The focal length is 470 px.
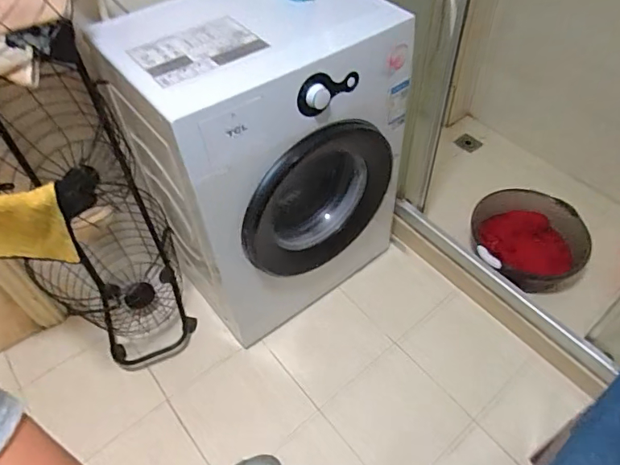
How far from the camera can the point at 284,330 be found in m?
1.49

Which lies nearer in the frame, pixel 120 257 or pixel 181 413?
pixel 181 413

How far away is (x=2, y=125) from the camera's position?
112.6 cm

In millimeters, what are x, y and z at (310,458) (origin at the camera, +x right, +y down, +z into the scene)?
(3, 588, 1259)

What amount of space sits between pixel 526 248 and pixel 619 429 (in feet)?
3.68

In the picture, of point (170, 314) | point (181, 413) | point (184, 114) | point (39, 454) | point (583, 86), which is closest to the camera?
point (39, 454)

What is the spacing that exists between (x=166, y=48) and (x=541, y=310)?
1.23 m

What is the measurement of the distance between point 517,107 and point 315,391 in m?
1.39

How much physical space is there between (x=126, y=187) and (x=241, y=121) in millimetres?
576

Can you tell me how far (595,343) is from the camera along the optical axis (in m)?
1.27

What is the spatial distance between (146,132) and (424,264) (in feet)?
3.18

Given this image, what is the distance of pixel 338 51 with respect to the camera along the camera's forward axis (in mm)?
914

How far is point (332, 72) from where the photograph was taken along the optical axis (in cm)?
94.7

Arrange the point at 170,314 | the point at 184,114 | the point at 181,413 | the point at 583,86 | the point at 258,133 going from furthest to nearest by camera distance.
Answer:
the point at 583,86 > the point at 170,314 > the point at 181,413 > the point at 258,133 > the point at 184,114

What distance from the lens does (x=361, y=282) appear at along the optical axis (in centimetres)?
159.2

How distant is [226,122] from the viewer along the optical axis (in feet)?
2.89

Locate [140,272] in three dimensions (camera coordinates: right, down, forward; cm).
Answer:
(-54.8, 12.8, 157.8)

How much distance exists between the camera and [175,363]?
145.9 centimetres

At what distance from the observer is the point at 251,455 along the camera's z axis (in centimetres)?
127.3

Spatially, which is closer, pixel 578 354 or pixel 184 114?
pixel 184 114

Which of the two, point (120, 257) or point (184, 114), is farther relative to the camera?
point (120, 257)

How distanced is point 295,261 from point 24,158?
0.71 meters

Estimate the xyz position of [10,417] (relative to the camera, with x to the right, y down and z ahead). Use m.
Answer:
(-0.145, 0.089, 0.243)
